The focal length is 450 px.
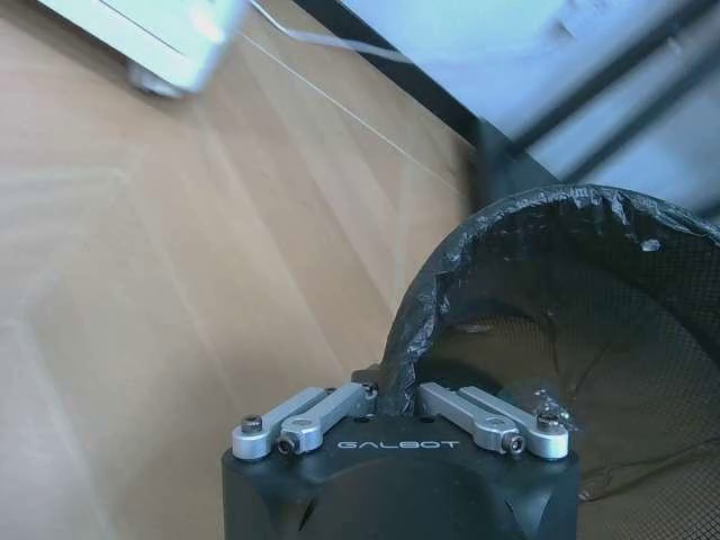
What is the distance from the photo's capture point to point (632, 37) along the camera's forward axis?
2.977ft

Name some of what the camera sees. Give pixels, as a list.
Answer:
- trash bin (584,336)

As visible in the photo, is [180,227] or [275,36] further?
[275,36]

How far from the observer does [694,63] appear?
0.929 m

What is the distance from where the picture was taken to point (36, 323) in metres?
0.360

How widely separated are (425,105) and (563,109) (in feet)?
1.041

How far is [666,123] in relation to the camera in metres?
1.033

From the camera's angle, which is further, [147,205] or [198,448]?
[147,205]

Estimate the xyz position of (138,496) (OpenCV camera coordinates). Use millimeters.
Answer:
(-169, 169, 332)

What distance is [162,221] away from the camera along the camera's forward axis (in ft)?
1.651

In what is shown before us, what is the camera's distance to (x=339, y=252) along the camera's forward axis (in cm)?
65.8

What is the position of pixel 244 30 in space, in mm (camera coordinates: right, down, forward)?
(-209, -432, 783)

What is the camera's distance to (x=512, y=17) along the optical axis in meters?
0.904

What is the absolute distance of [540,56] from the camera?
95.3cm

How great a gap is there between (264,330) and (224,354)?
0.065 metres

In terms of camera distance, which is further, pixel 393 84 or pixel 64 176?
pixel 393 84

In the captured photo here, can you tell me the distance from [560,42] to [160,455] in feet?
3.385

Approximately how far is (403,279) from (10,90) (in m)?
0.546
